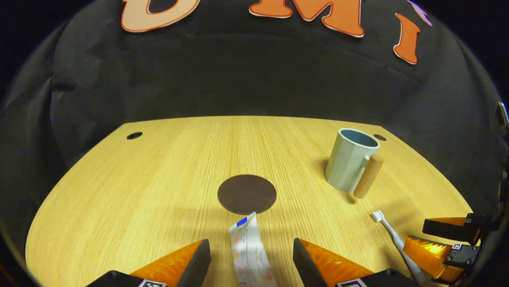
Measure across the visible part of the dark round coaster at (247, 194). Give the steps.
Real size: about 8.9 cm
Edge pixels: (217, 194), (276, 194)
Size in pixels = 276 - 217 = 59 px
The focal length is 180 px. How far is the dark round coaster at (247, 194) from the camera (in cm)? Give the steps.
Distance = focal length * real size / size in pixels = 180 * 8.9 / 59 = 27.2 cm
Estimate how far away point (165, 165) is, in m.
0.317
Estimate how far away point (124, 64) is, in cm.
37.4
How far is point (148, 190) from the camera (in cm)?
25.5
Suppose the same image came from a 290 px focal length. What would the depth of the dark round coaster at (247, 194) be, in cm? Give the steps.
Distance = focal length * real size / size in pixels = 290 * 8.9 / 59 = 43.7 cm
